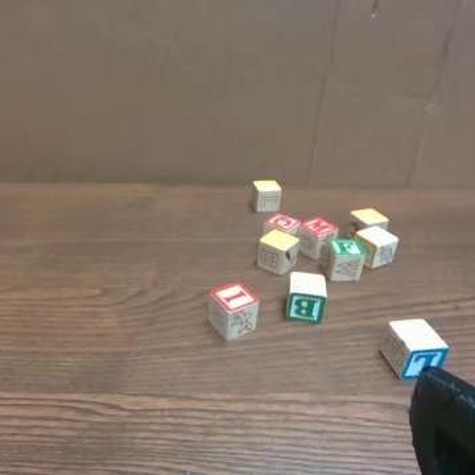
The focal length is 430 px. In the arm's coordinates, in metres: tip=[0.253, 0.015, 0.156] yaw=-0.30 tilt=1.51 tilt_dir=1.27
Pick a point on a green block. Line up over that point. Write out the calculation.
Green block: pixel (305, 305)
Going straight down, the gripper lands: below the image
Gap right in the image: about 0.106 m
Gap up in the image: about 0.216 m
Image right, in the arm's axes = (cos(yaw), sin(yaw)) = (cos(-0.30), sin(-0.30)) = (0.955, -0.296)
Image up, in the arm's axes = (-sin(yaw), cos(yaw)) = (0.296, 0.955)
Move = gap right * image right + gap up * image up = 0.106 * (0.955, -0.296) + 0.216 * (0.296, 0.955) = (0.165, 0.175) m
New position = tip + move = (0.253, 0.015) + (0.165, 0.175) = (0.418, 0.190) m
Distance to move = sqrt(0.165^2 + 0.175^2) = 0.241 m
Lined up already (within 0.02 m)? 0.241 >= 0.02, so no
